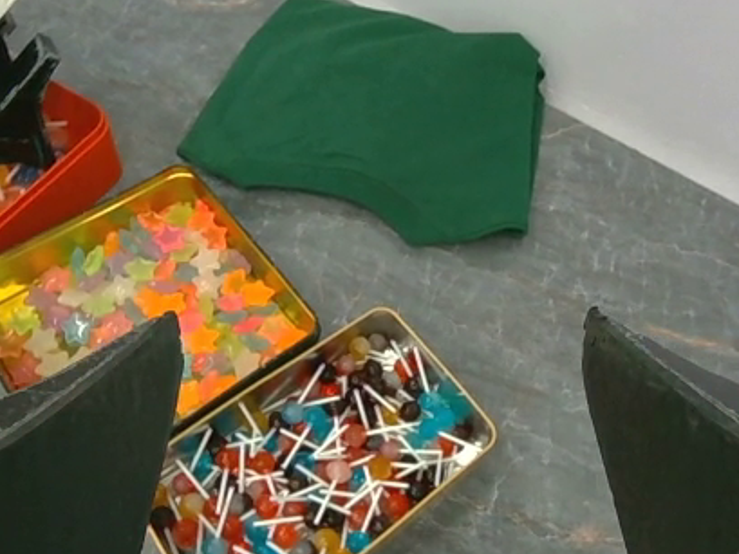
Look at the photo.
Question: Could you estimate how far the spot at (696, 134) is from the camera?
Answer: Looks like 0.596 meters.

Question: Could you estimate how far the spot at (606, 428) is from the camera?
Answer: Looks like 0.135 meters.

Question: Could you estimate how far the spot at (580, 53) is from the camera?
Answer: Looks like 0.607 meters.

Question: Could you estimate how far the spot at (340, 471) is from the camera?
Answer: Looks like 0.433 meters.

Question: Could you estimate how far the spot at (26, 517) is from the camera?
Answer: Looks like 0.090 meters.

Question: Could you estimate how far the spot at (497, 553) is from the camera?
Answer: Looks like 0.437 meters.

